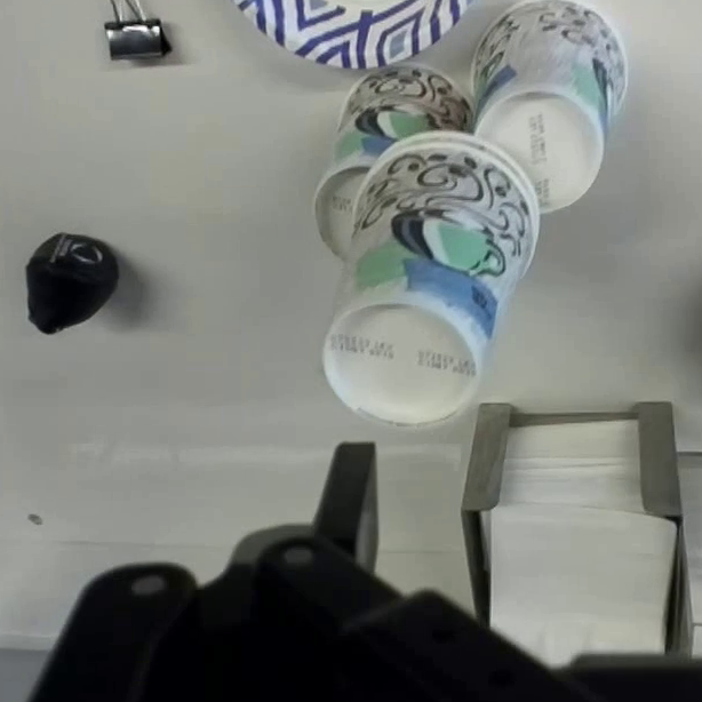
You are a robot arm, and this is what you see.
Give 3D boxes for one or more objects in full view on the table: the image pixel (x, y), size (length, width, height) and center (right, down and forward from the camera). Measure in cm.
- small black object: [70, 278]; [4.8, 4.8, 5.8]; [-18.5, -5.1, 59.7] cm

